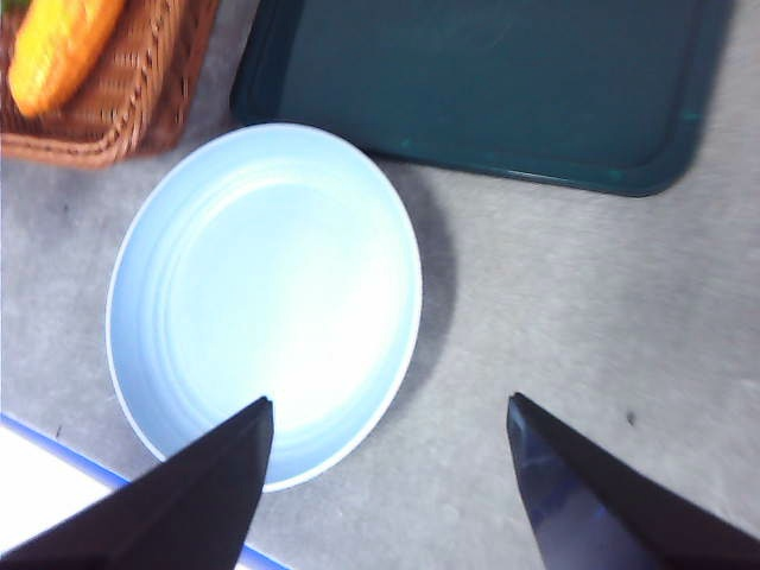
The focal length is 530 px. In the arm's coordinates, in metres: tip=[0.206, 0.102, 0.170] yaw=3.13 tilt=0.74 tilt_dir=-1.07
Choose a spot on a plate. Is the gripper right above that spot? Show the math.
Plate: at (266, 297)
Where the gripper would land: (516, 420)
Offset right in the picture ≈ -0.139 m
Offset up in the picture ≈ 0.069 m
Picture right, in the arm's axes = (cos(yaw), sin(yaw)) = (cos(3.13), sin(3.13)) = (-1.000, 0.012)
Picture up, in the arm's axes = (-sin(yaw), cos(yaw)) = (-0.012, -1.000)
Move = offset right · picture right + offset up · picture up = -0.139 · (-1.000, 0.012) + 0.069 · (-0.012, -1.000) = (0.138, -0.071) m
Goal = tip + move = (0.206, 0.102) + (0.138, -0.071) = (0.344, 0.031) m
Length of the move = √(0.138² + (-0.071)²) = 0.155 m
Lined up (within 0.02 m)? 0.155 ≥ 0.02, so no
